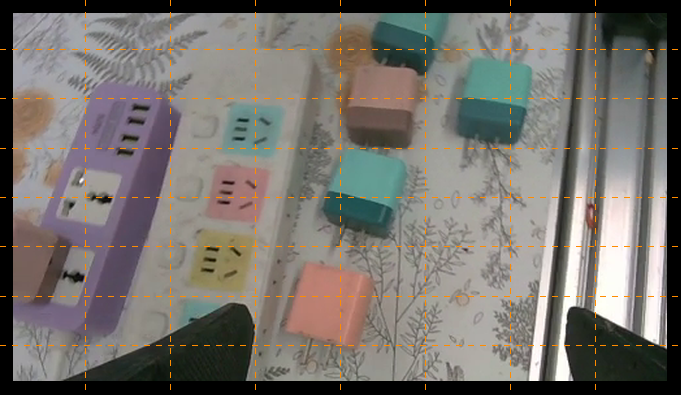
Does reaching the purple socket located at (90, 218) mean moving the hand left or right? left
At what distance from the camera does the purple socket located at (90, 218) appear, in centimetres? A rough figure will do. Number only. 31
